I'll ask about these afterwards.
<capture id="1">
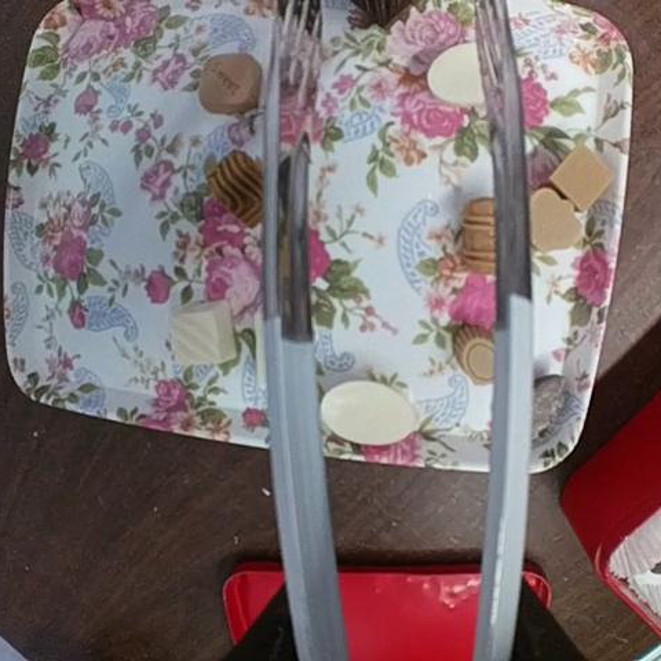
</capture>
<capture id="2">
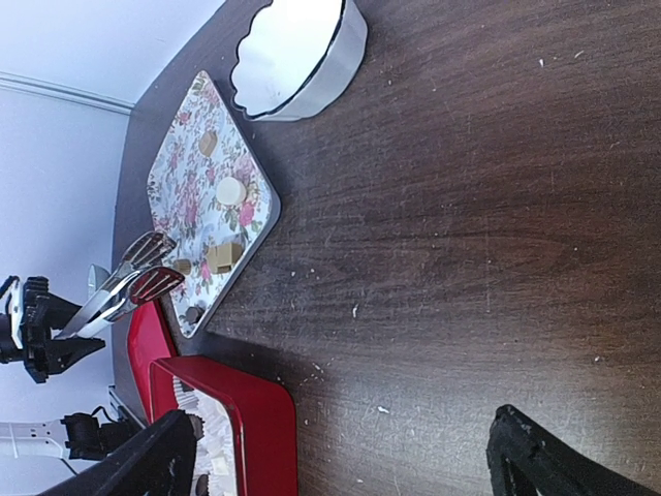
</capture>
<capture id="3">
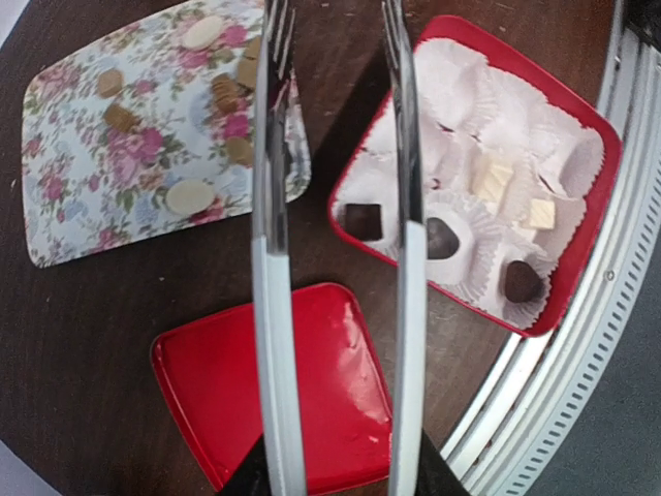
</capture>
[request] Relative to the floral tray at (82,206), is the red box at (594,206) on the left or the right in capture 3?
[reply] right
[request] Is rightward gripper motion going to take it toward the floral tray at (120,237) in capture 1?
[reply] no
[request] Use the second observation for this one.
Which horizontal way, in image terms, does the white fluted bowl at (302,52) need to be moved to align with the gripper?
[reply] right
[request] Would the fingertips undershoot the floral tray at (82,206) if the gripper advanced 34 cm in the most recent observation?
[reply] no
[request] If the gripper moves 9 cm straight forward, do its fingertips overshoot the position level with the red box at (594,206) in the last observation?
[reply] no
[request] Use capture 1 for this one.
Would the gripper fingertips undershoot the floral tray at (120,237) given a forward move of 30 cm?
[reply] no
